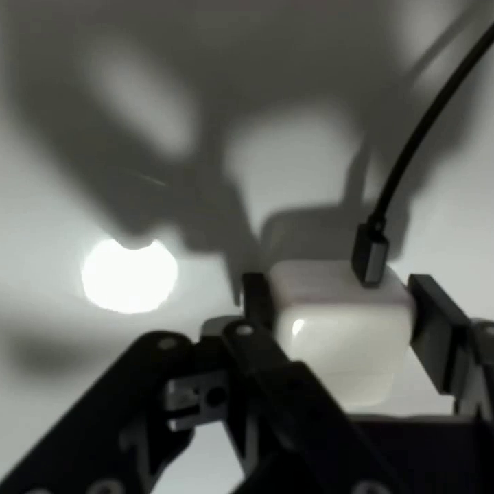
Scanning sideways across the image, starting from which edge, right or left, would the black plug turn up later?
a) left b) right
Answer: a) left
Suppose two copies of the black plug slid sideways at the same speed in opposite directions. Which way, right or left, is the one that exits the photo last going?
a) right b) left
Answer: b) left
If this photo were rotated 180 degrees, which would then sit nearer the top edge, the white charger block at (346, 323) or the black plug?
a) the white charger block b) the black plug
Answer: a) the white charger block
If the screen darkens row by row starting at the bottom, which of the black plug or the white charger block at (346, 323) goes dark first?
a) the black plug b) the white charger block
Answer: b) the white charger block
